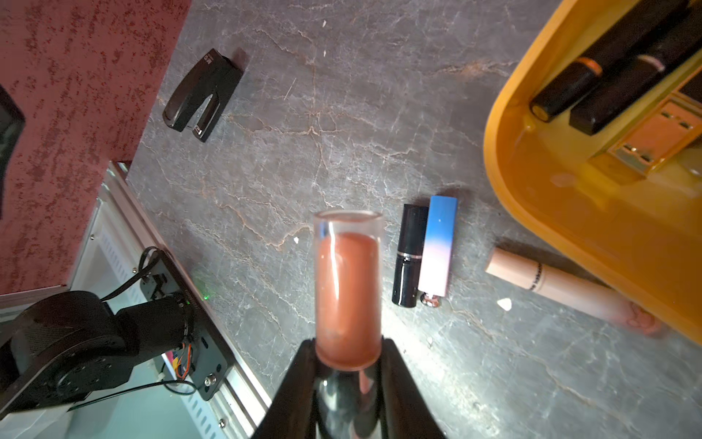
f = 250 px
What size is the stapler at (200,97) along its longest edge, in millimetres? A rough figure will do. Tell me briefly.
Answer:
About 99 mm, I think.
i need the depth for the stapler at (200,97)
Give it in millimetres. A rough figure will do. Answer in a sentence.
Answer:
It's roughly 291 mm from the lens.
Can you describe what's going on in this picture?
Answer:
A gripper is holding a clear-topped, coral-colored cosmetic tube above a grey marbled tabletop. Several other cosmetic tubes lie on the table and in a yellow container, and a black stapler sits off to one side. Part of a robot arm and a metal rail can be seen along the left edge.
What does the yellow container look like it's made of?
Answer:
Smooth plastic
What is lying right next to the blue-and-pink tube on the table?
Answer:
A small black lipstick-like tube is lying next to it.
